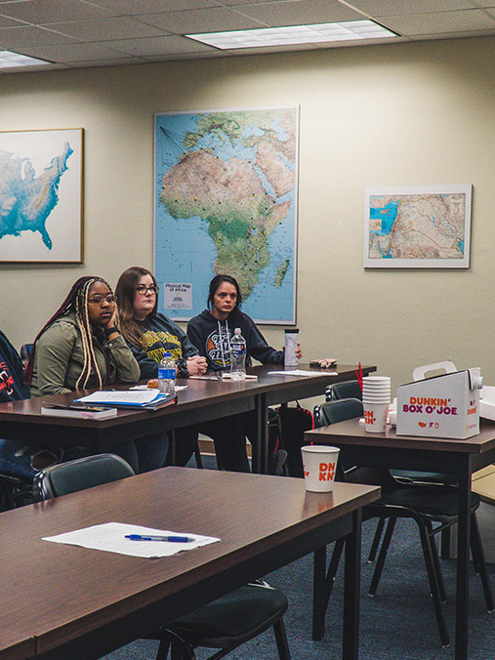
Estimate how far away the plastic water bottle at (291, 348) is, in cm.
526.6
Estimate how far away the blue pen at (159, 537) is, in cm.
176.3
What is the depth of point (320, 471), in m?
2.18
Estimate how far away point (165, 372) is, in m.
3.92
